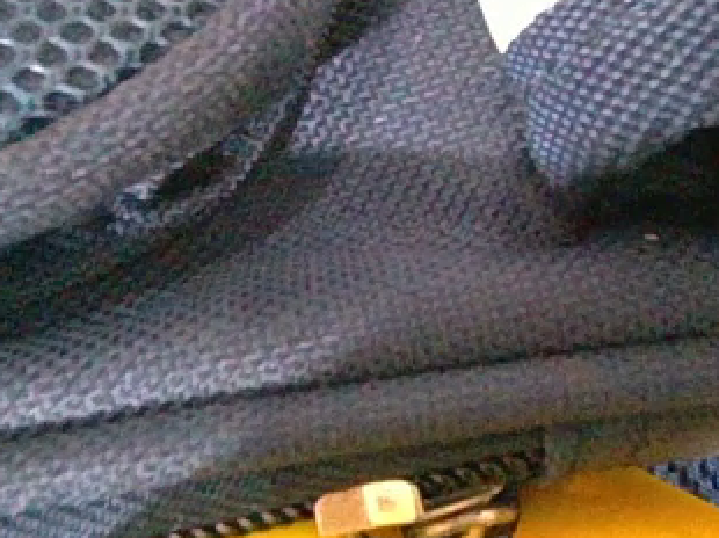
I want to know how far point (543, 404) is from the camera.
I'd say 7 cm.
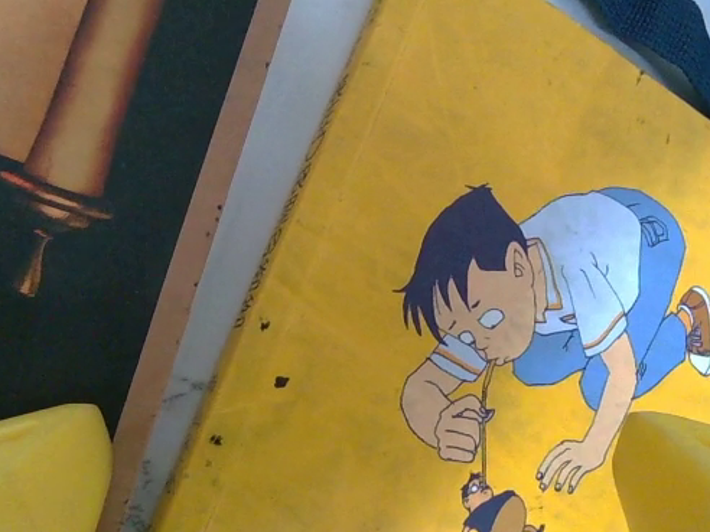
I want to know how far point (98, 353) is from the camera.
I'd say 10 cm.
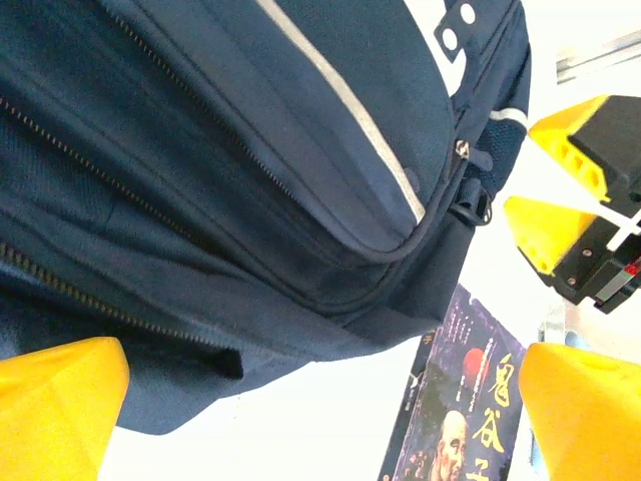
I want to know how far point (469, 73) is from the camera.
I'd say 27 cm.
